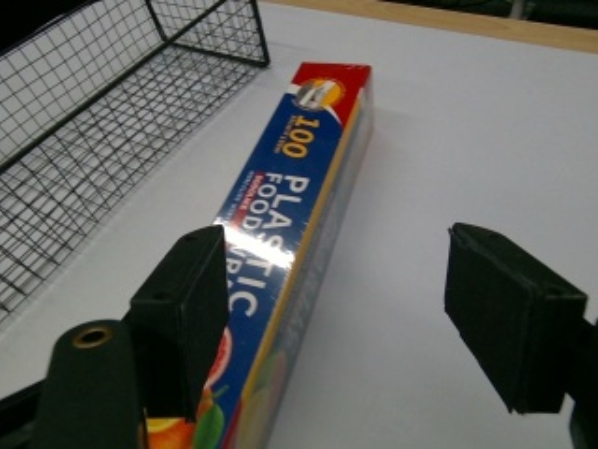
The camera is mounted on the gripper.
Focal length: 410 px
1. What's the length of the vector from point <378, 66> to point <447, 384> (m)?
roughly 0.278 m
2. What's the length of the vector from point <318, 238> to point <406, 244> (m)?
roughly 0.066 m
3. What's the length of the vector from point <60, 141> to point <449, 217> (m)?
roughly 0.337 m
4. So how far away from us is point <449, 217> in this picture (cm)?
roughly 25.9 cm
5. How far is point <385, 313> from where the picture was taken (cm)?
roughly 22.7 cm
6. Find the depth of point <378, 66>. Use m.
roughly 0.367 m
